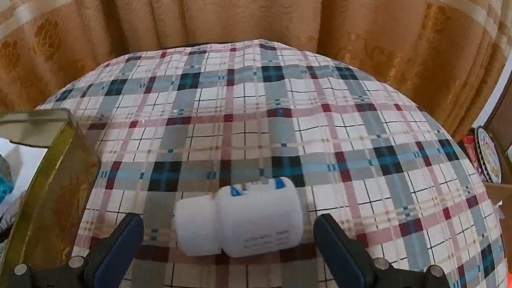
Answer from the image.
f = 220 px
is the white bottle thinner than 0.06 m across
Yes
